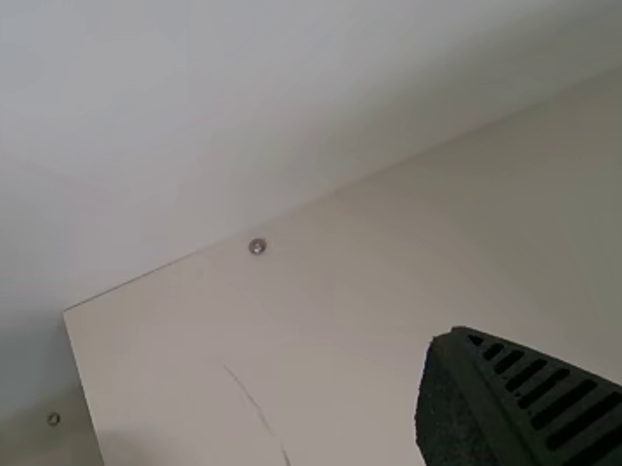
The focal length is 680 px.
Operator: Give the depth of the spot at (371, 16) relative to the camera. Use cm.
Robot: about 43.0 centimetres
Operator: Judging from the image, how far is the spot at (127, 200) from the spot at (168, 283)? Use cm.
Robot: about 9.6 centimetres
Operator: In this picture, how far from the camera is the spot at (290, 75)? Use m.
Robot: about 0.438 metres
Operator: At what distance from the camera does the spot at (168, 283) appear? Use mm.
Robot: about 533 millimetres
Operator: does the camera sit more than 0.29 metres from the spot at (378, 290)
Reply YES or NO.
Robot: YES
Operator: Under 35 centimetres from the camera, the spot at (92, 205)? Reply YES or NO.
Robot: NO
